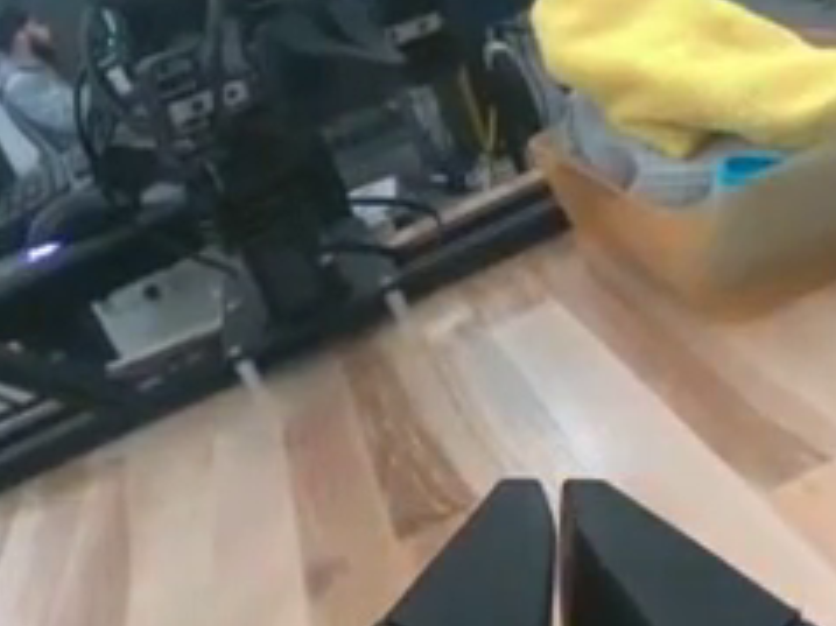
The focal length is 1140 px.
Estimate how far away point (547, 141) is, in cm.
73.5
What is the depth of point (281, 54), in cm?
57.5
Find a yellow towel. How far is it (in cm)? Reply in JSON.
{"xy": [697, 71], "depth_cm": 57.4}
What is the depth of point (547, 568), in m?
0.08
